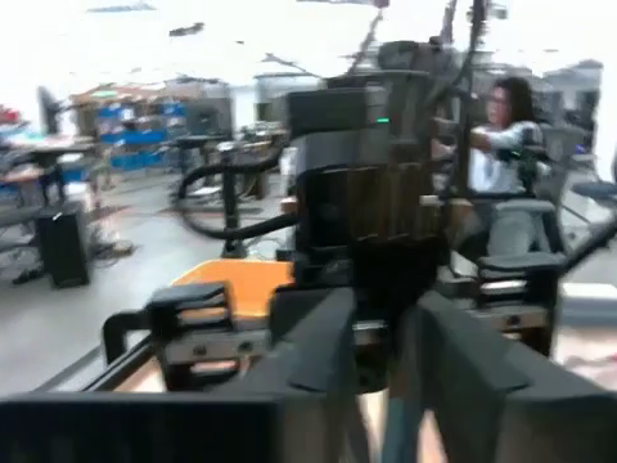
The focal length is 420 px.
Tell me by how much the surface at (196, 30) is farther from the camera than the surface at (36, 329). Answer: 2.65 metres
Tell me the distance from the camera to the surface at (166, 100). Answer: 5.59 metres
What distance separates the surface at (172, 336) from the camera? Answer: 0.19 metres
Depth-wise, the surface at (564, 335) or the surface at (364, 198): which comes first? Answer: the surface at (364, 198)
dist the surface at (36, 329) to the surface at (364, 198)? Answer: 3.12 metres
